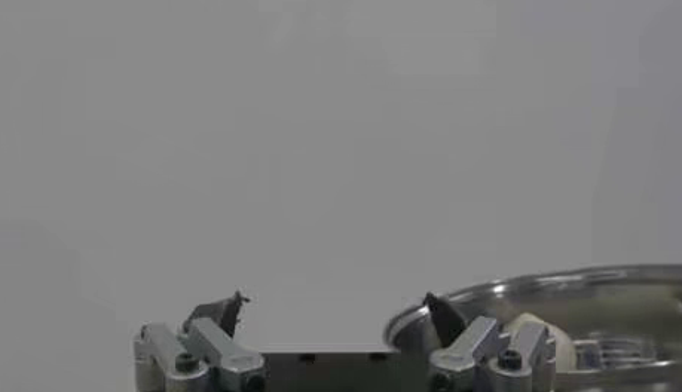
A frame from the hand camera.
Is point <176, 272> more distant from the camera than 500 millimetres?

Yep.

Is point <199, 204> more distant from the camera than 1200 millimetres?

Nope.

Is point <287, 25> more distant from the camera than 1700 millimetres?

Nope.

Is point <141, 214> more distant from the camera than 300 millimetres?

Yep.

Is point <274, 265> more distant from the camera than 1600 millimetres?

Nope.

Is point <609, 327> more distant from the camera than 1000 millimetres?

Nope.

